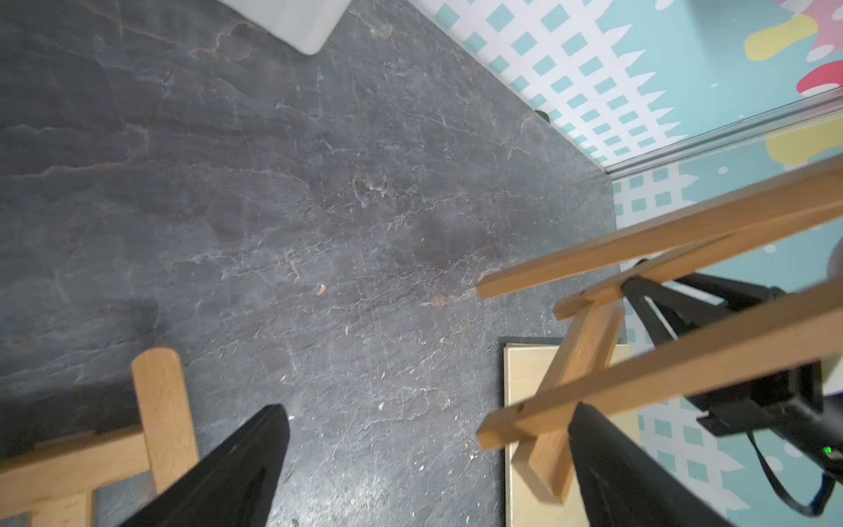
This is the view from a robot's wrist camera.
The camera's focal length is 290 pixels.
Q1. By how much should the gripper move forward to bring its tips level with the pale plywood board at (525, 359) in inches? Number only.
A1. 9.0

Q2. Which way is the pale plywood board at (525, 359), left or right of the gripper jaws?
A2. right

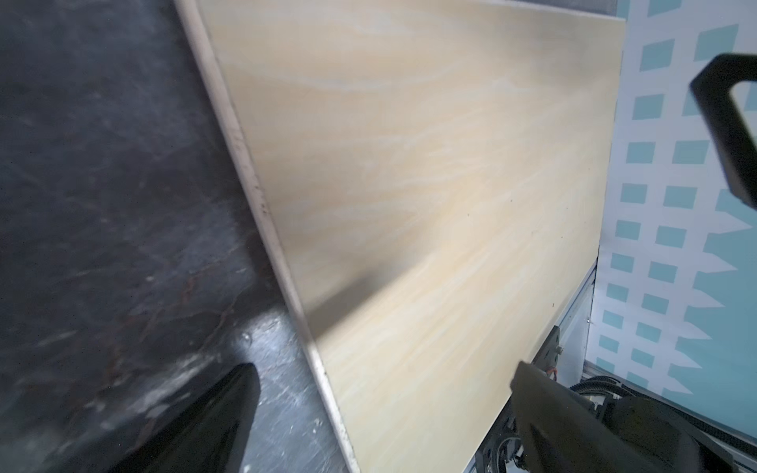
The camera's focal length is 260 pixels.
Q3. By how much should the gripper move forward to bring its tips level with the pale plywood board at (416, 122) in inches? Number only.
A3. 2.5

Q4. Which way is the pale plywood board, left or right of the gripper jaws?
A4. right

